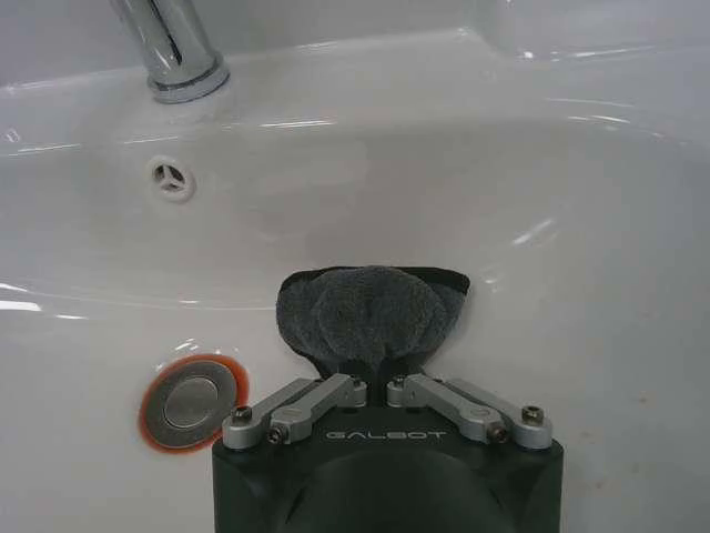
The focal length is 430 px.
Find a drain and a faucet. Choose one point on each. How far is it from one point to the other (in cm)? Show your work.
Drain: at (192, 401), depth: about 26.4 cm
Faucet: at (169, 44), depth: about 24.0 cm
Difference across the image: about 20.6 cm
Depth difference = 26.4 - 24.0 = 2.4 cm
Distance = sqrt(difference across the image^2 + depth difference^2) = sqrt(20.6^2 + 2.4^2) = 20.7 cm
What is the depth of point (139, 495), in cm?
23.7
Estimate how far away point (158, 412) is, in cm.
26.3
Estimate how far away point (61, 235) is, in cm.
28.8
